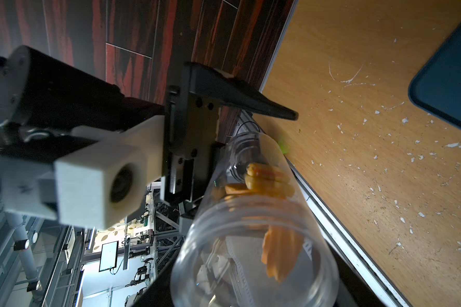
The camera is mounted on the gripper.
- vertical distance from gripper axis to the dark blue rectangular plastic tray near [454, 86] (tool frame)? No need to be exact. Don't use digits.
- up: five centimetres
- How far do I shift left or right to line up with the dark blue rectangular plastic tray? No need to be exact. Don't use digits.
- right: thirty-one centimetres
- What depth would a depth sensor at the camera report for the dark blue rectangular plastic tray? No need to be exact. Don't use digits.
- twenty-seven centimetres
